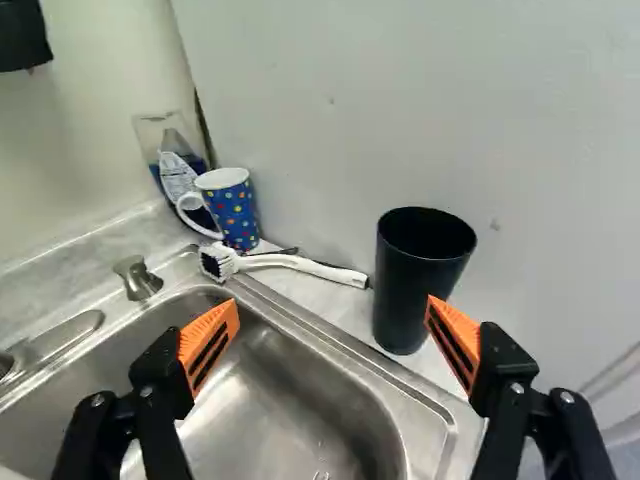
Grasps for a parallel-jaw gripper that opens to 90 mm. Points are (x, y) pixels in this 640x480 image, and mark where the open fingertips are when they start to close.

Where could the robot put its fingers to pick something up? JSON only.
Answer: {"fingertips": [[117, 288], [159, 266]]}

